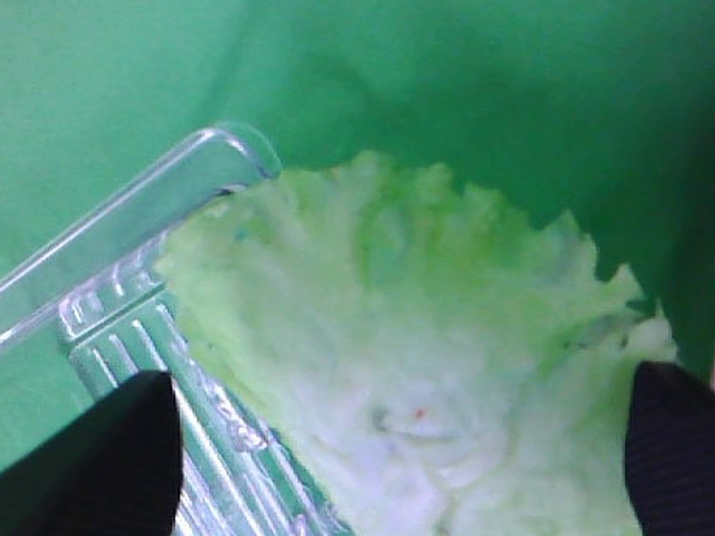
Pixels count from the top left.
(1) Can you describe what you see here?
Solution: A pale green lettuce leaf with a ruffled edge lies partly over a clear, ridged plastic container. Everything is set against a green background, and two dark gripper fingers reach in from the left and right sides.
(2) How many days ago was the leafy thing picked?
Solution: I can't tell from a photo when it was picked.
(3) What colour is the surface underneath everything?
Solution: The surface is green.
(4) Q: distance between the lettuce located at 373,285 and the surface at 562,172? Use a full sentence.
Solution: The surface at 562,172 lies at a distance from the lettuce located at 373,285 of about 59 mm.
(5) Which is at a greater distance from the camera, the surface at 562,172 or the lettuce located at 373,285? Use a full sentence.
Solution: Of the surface at 562,172 and the lettuce located at 373,285, the more distant from the viewpoint is the surface at 562,172.
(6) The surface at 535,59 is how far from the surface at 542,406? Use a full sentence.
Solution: The direct distance between the surface at 542,406 and the surface at 535,59 works out to 75 mm.
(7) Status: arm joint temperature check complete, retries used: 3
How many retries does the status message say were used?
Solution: The status message says 3 retries were used.
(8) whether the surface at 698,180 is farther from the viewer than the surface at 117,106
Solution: no
